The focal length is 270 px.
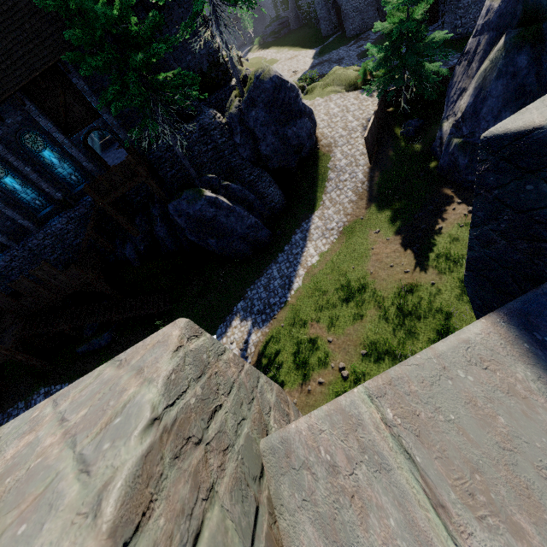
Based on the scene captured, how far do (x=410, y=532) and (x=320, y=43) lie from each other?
5899cm

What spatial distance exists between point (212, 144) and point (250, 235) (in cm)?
668

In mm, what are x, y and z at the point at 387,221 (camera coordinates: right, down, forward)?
(6864, -3111, 16453)

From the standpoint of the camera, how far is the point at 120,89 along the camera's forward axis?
499 inches

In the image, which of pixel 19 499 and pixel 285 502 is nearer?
pixel 19 499

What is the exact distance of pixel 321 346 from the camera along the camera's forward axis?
13.5 meters

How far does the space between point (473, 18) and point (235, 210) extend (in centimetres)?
2875

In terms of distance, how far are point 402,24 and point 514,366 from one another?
22513 mm

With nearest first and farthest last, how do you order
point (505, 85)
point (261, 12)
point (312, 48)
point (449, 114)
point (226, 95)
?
1. point (505, 85)
2. point (449, 114)
3. point (226, 95)
4. point (312, 48)
5. point (261, 12)

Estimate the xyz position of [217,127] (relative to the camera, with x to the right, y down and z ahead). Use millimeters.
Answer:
(-3675, -9566, 17953)

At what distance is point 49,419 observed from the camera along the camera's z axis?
1168mm

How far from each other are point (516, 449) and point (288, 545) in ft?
2.96

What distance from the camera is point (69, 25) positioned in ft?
41.8

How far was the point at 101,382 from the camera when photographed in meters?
1.20

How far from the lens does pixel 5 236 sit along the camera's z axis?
18516 mm

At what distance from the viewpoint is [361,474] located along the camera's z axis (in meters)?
1.08

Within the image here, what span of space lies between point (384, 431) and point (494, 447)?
37 centimetres

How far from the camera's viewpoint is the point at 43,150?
1658cm

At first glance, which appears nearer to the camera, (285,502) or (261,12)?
(285,502)

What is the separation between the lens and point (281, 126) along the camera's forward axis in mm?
17859

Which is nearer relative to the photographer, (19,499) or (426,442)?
(19,499)

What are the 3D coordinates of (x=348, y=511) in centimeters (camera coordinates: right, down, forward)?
(28, 90, 104)

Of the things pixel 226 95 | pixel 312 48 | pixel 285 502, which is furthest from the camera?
pixel 312 48
